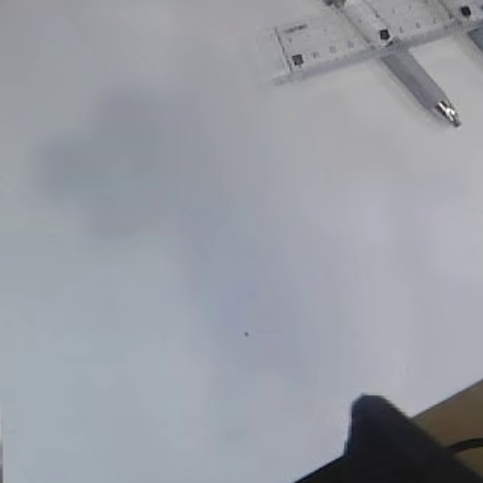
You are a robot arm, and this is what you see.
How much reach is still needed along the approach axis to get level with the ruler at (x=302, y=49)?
28.6 centimetres

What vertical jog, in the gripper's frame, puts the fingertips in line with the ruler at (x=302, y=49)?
up by 3.5 centimetres

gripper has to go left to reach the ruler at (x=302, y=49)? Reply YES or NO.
NO

